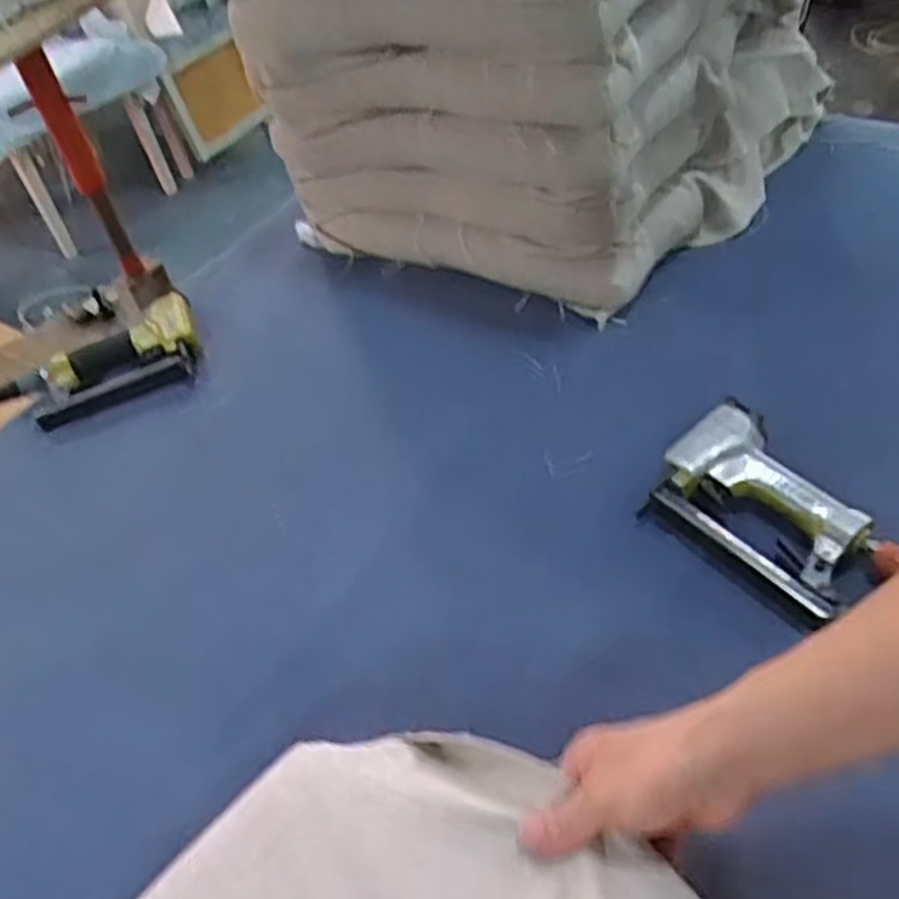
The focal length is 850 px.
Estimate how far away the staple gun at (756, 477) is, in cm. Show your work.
Endpoints: (679, 437), (857, 566)
True size ≈ 18.2 cm
Size in the image = √((857 - 679)² + (566 - 437)²) = 220 px
Distance = focal length · true size / size in the image = 850 · 18.2 / 220 = 70.3 cm
